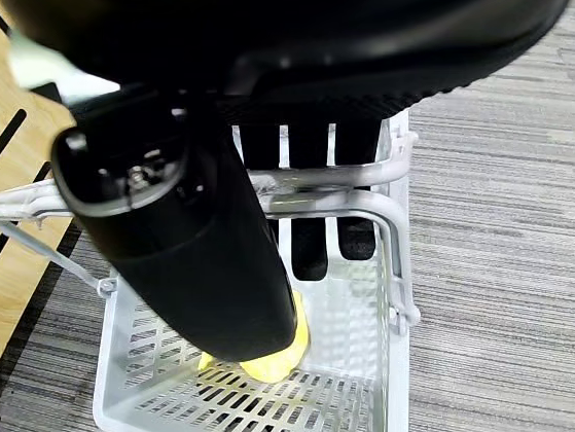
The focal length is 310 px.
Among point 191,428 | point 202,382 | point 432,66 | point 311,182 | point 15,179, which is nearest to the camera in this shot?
point 432,66

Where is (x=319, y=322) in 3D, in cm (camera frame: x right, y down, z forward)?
(5.4, 18.2, 52.4)

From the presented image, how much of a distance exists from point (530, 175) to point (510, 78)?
0.357 meters

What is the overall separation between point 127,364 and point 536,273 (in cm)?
75.1

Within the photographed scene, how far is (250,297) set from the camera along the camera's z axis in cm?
9.7

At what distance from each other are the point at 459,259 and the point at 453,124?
0.398 metres

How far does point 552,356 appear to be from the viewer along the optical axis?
562mm

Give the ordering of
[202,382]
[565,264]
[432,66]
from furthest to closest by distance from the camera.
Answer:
[565,264] > [202,382] > [432,66]

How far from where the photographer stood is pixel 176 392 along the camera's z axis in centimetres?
35.3

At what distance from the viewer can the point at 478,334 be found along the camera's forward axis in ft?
1.924

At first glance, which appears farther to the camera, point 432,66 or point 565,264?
point 565,264

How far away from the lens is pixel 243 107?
0.061 meters

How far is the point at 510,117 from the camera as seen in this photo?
85.3cm

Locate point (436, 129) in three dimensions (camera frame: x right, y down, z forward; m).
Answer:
(0.402, -0.234, 0.845)

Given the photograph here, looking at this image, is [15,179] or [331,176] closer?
[331,176]

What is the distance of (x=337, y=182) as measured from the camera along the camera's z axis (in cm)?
12.3

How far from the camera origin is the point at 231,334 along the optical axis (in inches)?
4.41

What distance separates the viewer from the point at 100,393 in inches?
11.29

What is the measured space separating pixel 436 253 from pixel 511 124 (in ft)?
1.507

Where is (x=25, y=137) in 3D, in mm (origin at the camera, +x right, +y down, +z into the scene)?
(-447, -134, 520)

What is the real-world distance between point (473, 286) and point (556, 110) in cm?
60.6

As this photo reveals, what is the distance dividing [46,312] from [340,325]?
24.34 inches

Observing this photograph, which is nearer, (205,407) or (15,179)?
(205,407)
